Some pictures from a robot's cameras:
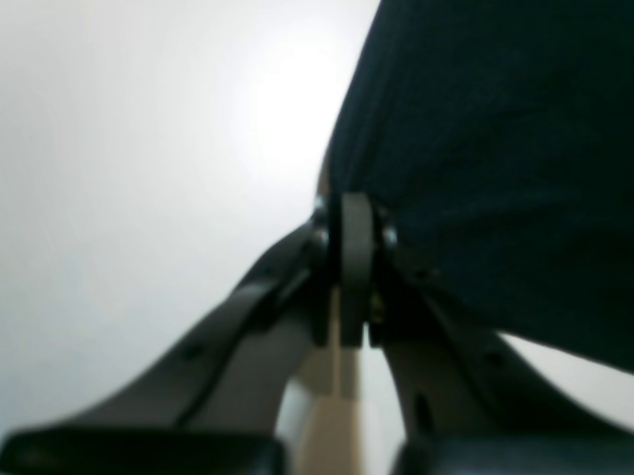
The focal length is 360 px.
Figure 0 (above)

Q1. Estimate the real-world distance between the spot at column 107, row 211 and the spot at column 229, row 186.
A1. approximately 3.7 centimetres

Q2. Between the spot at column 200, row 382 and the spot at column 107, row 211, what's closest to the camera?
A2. the spot at column 200, row 382

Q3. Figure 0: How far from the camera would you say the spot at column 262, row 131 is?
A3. approximately 12.4 centimetres

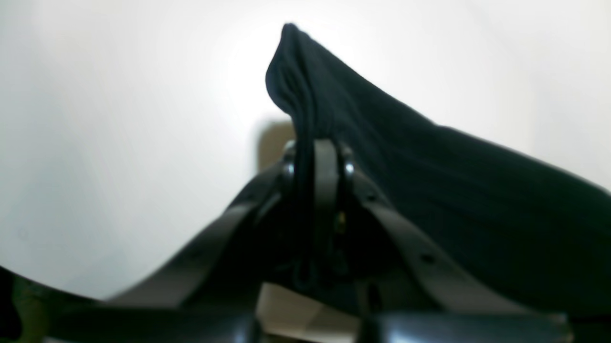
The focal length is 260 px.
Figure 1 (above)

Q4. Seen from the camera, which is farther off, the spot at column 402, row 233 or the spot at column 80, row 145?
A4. the spot at column 80, row 145

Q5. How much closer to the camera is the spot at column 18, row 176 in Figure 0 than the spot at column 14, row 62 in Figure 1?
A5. 9.4 centimetres

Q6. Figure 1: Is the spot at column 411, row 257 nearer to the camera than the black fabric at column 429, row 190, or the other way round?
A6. the spot at column 411, row 257

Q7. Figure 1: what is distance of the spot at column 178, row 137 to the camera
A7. approximately 21.4 centimetres

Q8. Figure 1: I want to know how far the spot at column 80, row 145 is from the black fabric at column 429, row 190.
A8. approximately 29.1 centimetres

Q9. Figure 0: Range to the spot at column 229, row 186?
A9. approximately 12.1 centimetres

